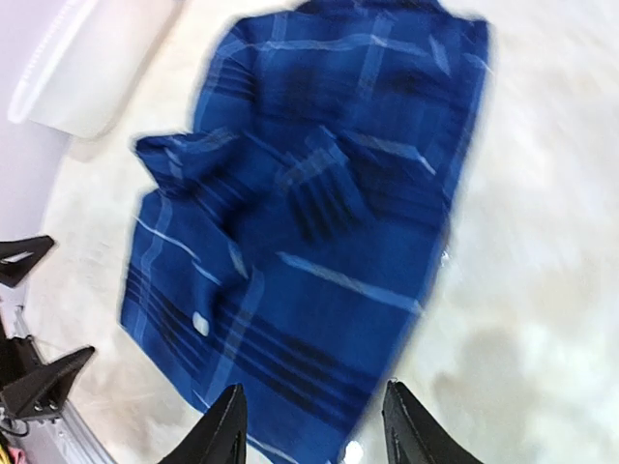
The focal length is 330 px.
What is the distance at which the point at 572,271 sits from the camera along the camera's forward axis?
0.537 ft

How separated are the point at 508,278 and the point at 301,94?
0.216m

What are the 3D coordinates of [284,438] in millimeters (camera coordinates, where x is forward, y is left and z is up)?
(182, 17, -132)

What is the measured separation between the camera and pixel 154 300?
0.859ft

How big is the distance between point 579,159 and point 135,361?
0.447 metres

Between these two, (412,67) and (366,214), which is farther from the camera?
(412,67)

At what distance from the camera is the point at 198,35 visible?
391 millimetres

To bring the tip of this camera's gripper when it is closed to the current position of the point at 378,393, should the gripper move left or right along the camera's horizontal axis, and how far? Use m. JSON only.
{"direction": "right", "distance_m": 0.037}

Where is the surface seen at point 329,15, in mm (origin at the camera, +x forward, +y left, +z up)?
(273, -18, 208)

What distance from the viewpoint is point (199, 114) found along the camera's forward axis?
28.7 centimetres

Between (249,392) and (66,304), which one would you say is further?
(66,304)

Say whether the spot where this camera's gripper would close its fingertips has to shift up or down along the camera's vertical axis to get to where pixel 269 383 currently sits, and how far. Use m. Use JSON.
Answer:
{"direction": "down", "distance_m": 0.045}

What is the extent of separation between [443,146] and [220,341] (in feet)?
0.662

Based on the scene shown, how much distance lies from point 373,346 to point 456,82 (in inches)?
7.32

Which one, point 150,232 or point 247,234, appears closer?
point 247,234

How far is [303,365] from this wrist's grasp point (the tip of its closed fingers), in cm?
9.9

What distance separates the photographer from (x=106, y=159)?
0.423 m

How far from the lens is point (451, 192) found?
20.1 cm

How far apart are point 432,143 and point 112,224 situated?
0.382m

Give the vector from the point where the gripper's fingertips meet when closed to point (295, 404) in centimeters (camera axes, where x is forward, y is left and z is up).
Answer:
(9.1, 1.1, -5.4)

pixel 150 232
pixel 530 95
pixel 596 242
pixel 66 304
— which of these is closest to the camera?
pixel 596 242

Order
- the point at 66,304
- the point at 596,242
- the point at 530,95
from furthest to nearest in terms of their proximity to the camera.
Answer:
1. the point at 66,304
2. the point at 530,95
3. the point at 596,242

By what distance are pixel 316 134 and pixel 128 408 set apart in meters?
0.358

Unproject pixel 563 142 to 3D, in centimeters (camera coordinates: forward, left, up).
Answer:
(17.9, -17.7, 6.2)

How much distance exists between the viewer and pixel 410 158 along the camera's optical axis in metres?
0.206

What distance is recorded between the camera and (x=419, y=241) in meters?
0.181

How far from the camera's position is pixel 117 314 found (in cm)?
33.8
